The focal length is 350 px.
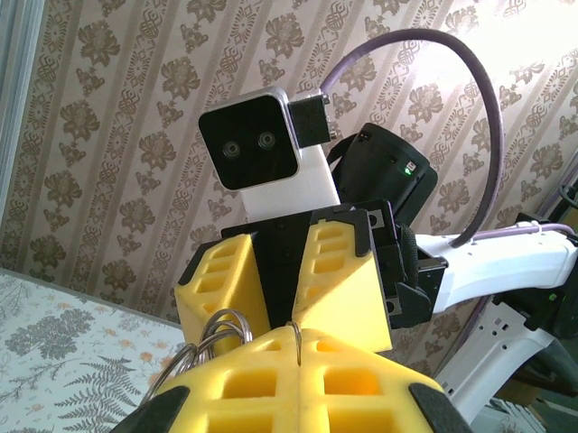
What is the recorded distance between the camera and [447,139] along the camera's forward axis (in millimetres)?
666

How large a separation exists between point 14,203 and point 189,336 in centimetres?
72.7

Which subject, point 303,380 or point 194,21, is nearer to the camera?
point 303,380

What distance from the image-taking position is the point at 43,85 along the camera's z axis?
59.9 centimetres

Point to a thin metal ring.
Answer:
(297,336)

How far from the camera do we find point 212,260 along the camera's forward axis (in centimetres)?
14.8

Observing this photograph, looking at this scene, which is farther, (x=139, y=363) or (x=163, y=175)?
(x=163, y=175)

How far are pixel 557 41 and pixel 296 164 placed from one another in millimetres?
717

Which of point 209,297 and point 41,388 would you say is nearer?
point 209,297

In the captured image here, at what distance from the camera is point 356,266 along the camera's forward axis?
11.3 cm

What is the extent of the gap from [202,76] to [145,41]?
0.350ft

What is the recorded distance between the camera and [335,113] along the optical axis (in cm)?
64.1

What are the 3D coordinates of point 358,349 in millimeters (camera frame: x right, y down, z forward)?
(15, 29, 78)

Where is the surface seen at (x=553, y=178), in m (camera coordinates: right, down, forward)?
(0.525, -0.078, 0.700)

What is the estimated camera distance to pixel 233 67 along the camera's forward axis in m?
0.608

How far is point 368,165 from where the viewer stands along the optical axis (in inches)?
9.39

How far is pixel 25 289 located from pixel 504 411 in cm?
106.0

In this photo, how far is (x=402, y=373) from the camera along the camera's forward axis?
67 mm
